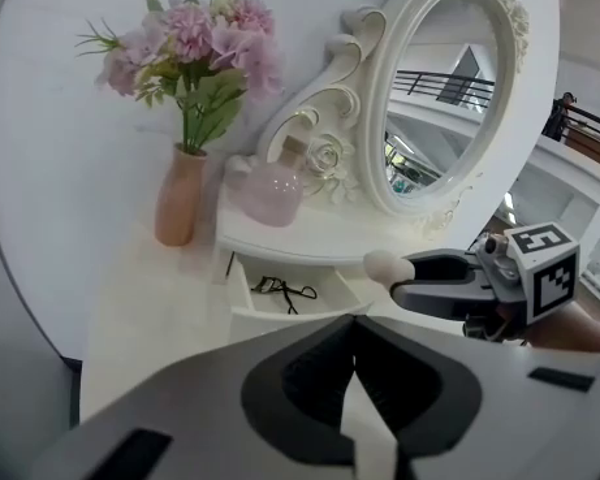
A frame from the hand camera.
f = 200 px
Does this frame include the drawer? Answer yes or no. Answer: Yes
